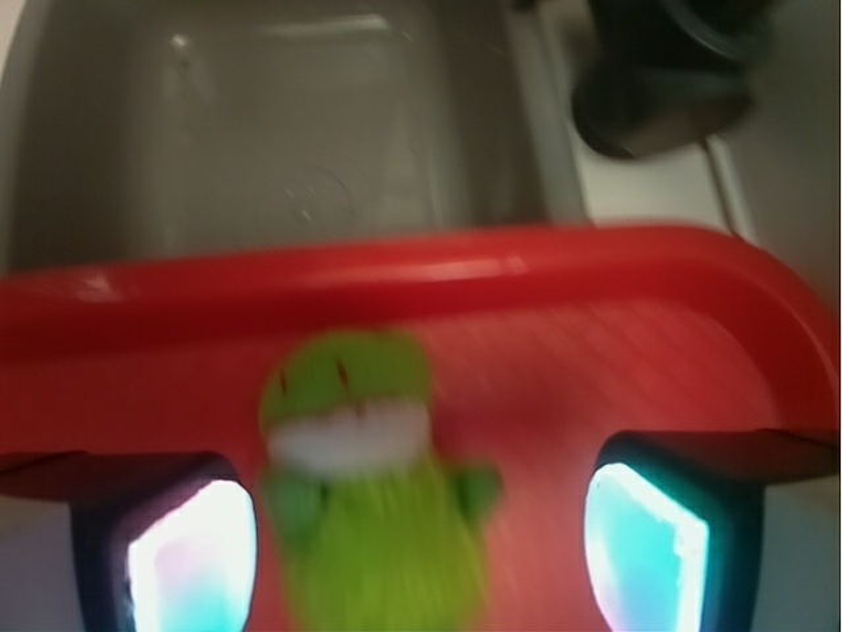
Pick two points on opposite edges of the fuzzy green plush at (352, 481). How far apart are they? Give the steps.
Actual size ≈ 4.5 cm
Edges: (262, 481), (496, 481)
Size in the image = 496 − 262 = 234 px
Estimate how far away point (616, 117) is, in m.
0.12
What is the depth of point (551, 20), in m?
0.14
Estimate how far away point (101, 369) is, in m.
0.11
